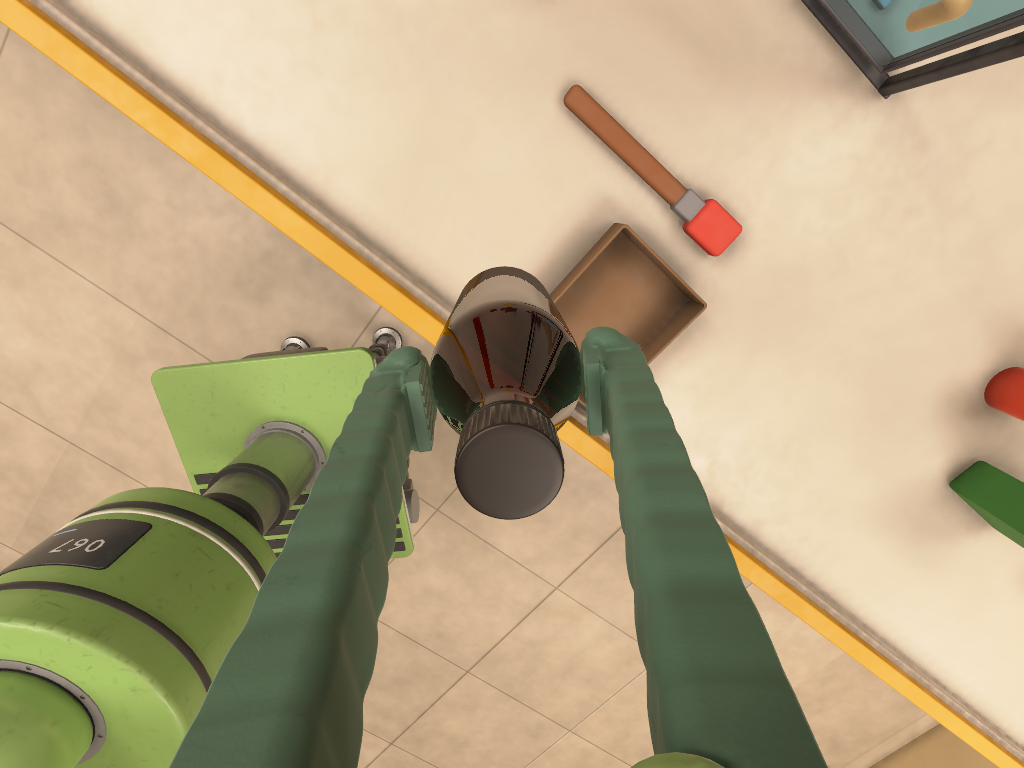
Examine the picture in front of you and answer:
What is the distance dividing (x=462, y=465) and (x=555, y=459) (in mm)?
28

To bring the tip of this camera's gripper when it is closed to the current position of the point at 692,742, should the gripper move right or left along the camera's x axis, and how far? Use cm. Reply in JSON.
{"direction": "right", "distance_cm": 2.5}

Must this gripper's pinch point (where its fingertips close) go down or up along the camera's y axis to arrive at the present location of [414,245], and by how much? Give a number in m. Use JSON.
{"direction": "up", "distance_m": 0.178}

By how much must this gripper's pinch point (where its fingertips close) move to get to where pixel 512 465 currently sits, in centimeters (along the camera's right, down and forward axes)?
(0.3, 2.6, -8.7)

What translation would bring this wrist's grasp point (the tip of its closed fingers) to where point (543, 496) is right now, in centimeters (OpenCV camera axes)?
(1.2, 3.7, -8.3)

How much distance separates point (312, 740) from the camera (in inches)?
2.69

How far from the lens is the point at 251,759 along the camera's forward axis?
0.207 ft

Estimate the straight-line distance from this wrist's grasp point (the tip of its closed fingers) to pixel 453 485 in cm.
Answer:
163.2

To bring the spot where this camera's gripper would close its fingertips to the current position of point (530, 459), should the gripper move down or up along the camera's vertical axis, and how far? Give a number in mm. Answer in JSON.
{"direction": "down", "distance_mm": 24}

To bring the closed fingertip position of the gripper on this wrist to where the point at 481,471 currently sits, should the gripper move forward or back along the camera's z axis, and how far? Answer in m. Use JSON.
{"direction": "back", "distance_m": 0.087}

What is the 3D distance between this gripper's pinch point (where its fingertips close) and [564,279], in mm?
428

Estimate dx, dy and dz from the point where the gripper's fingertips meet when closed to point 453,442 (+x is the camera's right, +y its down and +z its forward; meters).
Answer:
(-0.208, 0.212, 1.511)

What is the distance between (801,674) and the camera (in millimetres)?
2141

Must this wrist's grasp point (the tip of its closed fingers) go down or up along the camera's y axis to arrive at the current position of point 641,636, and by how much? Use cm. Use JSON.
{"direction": "down", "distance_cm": 5.1}

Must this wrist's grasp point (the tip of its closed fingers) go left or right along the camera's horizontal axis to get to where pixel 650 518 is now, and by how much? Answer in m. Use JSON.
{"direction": "right", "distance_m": 0.032}

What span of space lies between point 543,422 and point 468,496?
33 mm

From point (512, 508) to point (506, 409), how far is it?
0.031m

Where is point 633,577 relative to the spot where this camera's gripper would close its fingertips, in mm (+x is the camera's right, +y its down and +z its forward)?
(28, 43, -130)

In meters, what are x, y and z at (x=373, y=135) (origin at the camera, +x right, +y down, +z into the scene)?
(-0.167, -0.300, 0.585)

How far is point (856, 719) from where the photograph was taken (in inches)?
88.18
